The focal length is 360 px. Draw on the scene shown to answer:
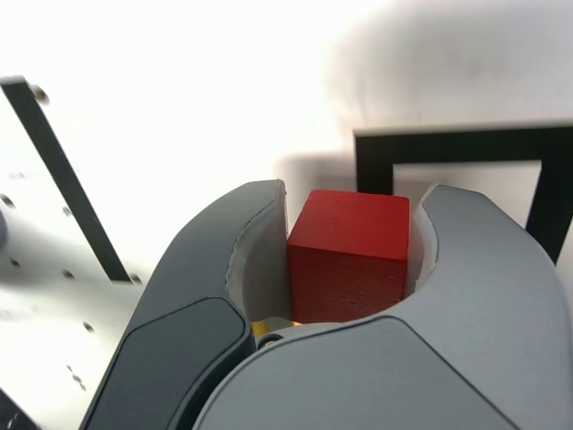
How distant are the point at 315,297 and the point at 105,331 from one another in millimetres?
271

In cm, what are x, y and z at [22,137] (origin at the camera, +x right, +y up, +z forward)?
(-16.0, 4.7, 21.2)

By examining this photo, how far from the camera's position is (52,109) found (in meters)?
0.196

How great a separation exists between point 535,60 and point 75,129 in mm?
224

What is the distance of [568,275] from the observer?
0.179 meters

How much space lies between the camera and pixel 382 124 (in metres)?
0.159

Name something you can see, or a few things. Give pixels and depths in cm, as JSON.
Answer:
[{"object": "red cube", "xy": [349, 253], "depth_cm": 11.2}]

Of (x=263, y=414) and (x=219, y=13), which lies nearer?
(x=263, y=414)

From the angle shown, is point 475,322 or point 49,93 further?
point 49,93

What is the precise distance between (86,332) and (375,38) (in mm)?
339

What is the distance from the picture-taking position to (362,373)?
5.5 cm

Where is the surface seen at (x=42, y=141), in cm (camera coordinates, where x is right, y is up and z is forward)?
(-14.6, 4.4, 21.0)

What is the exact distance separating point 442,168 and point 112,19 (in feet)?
0.544

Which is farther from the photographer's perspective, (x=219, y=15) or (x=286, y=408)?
(x=219, y=15)

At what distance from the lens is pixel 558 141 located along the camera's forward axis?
146mm

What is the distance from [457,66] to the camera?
0.459ft

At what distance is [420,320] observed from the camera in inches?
2.46

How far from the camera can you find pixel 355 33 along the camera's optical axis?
14.1 centimetres
